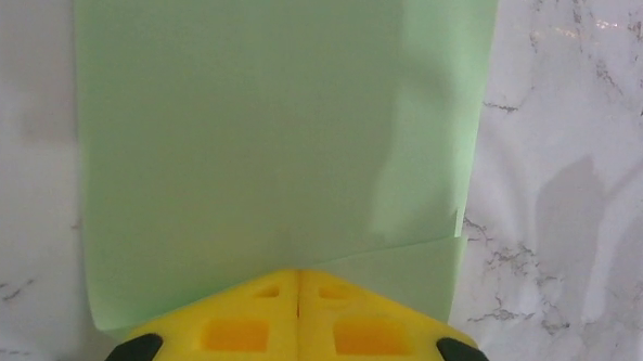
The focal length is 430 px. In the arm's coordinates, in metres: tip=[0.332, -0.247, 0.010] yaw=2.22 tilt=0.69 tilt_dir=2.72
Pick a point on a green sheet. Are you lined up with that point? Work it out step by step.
Green sheet: pixel (282, 59)
Where the gripper would land if it went straight down: (298, 293)
Error right in the picture ≈ -0.006 m
Error up in the picture ≈ 0.051 m
Picture right, in the arm's axes = (cos(yaw), sin(yaw)) = (cos(2.22), sin(2.22)) = (-0.605, 0.797)
Picture up, in the arm's axes = (-sin(yaw), cos(yaw)) = (-0.797, -0.605)
Move = error right * picture right + error up * picture up = -0.006 * (-0.605, 0.797) + 0.051 * (-0.797, -0.605) = (-0.037, -0.036) m
New position = tip + move = (0.332, -0.247) + (-0.037, -0.036) = (0.295, -0.283) m
Length of the move = sqrt((-0.037)^2 + (-0.036)^2) = 0.052 m
Lined up (within 0.02 m)? 0.052 >= 0.02, so no
